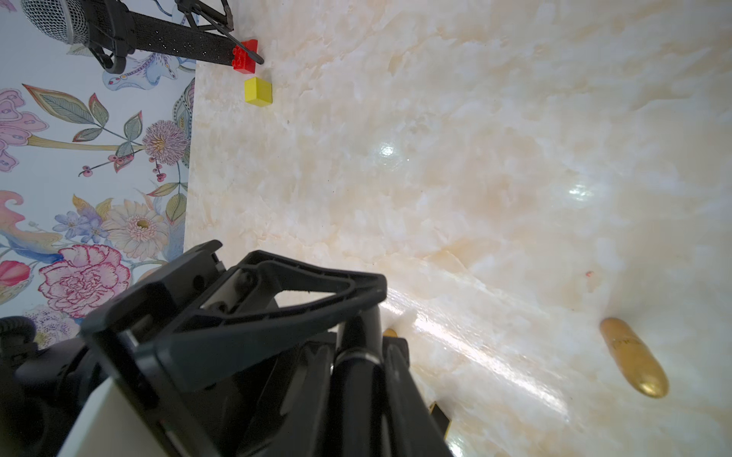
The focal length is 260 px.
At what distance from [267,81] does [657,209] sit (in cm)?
46.2

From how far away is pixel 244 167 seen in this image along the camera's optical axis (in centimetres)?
45.3

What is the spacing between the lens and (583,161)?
0.199m

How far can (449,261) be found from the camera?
261 millimetres

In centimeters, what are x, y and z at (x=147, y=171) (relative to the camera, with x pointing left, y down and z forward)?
(46.1, -9.8, 56.0)

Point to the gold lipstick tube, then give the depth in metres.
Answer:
[633,358], 0.151 metres

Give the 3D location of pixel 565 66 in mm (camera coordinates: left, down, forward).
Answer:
(-165, -113, 202)

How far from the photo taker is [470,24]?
239 millimetres

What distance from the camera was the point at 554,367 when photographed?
0.217 meters

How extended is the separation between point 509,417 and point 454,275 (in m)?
0.129

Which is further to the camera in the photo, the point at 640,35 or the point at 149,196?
the point at 149,196

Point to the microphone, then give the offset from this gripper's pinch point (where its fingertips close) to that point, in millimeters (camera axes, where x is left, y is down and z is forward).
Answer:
(56, 19), offset (311, -242, 166)

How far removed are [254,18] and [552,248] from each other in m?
0.504

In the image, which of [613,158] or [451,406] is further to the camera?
[451,406]

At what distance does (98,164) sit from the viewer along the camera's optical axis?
49.6cm

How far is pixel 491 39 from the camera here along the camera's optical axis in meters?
0.230

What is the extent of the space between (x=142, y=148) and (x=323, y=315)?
657mm

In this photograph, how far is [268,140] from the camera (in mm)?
411
